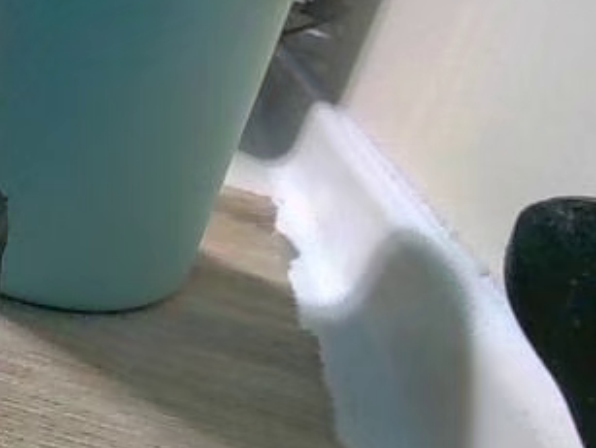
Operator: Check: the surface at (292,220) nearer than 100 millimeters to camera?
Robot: Nope
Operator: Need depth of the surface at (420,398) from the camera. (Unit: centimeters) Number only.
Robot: 15.4
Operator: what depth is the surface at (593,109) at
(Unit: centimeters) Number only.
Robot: 15.7
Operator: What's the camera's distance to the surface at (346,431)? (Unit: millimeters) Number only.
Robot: 152
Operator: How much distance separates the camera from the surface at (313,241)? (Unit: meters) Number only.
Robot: 0.232
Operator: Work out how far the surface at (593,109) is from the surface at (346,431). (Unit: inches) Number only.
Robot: 3.0
